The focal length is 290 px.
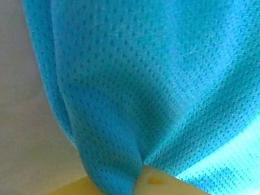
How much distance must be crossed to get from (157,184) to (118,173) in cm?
1.2

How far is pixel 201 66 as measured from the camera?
8.8cm

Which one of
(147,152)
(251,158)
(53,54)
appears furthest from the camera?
(251,158)

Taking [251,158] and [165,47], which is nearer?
[165,47]

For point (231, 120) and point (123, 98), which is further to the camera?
point (231, 120)

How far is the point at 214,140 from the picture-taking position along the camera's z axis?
107 millimetres

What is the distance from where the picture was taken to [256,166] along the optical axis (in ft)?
0.439

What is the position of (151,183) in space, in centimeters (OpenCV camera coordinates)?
(0.6, 2.3, 8.0)

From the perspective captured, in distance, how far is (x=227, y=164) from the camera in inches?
4.76

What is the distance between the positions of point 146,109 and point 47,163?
0.098ft

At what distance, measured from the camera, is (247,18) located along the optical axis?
0.301 ft

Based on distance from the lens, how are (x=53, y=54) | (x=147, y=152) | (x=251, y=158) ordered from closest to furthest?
(x=53, y=54) < (x=147, y=152) < (x=251, y=158)

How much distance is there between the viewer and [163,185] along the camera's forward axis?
0.079m

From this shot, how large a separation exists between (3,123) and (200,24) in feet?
0.188

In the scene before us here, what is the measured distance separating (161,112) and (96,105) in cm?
2.4

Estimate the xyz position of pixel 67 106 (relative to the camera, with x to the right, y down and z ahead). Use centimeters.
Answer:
(-1.4, 0.2, 6.6)

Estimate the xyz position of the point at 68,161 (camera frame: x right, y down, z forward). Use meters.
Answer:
(-0.017, 0.017, 0.080)

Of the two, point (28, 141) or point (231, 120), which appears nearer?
point (28, 141)

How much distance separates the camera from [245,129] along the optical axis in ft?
0.380

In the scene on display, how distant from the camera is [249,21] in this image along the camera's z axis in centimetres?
9.3

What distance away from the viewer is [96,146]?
7.0 centimetres

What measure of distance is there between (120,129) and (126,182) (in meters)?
0.015
